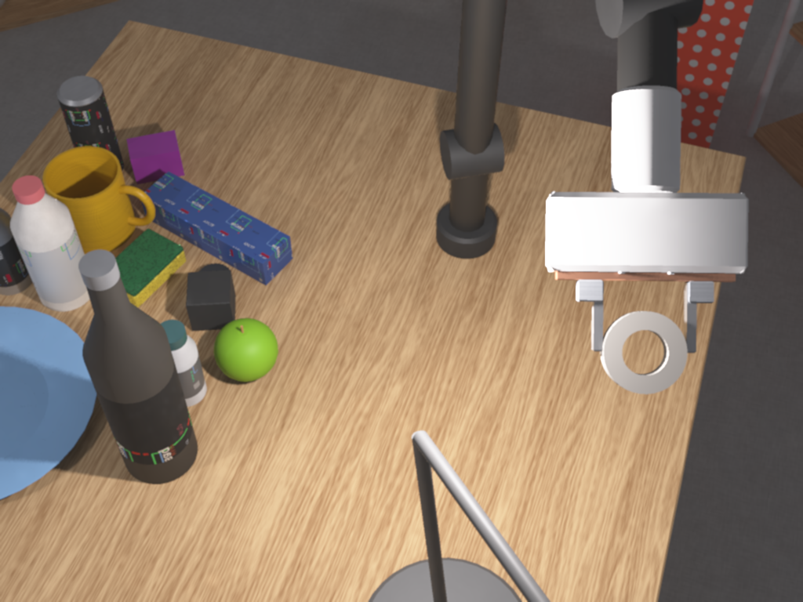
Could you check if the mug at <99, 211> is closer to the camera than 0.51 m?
no

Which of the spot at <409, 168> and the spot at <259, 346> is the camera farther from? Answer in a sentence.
The spot at <409, 168> lies farther out.

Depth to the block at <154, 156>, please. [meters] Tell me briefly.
1.33 m, roughly.

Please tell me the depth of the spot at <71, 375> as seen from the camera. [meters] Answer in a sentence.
The spot at <71, 375> sits about 1.17 m away.

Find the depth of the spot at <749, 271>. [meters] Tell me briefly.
Roughly 2.10 m.

